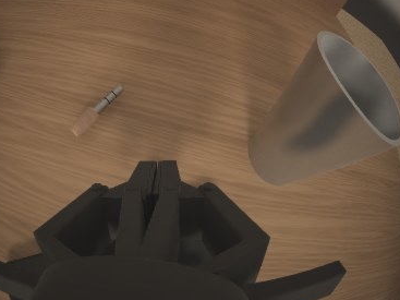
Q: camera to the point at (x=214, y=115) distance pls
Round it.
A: The camera is 17 cm from the point at (x=214, y=115).
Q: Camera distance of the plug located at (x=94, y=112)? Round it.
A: The depth is 13 cm.
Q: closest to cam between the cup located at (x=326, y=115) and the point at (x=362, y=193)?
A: Should be the cup located at (x=326, y=115).
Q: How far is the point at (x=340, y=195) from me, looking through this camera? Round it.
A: 18 cm or so.
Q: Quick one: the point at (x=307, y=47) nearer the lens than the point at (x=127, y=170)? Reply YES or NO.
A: NO
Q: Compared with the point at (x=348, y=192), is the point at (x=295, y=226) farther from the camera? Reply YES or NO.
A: NO
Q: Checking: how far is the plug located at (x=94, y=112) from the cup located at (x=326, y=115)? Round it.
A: Roughly 14 cm.
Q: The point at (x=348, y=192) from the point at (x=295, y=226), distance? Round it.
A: My estimate is 8 cm.
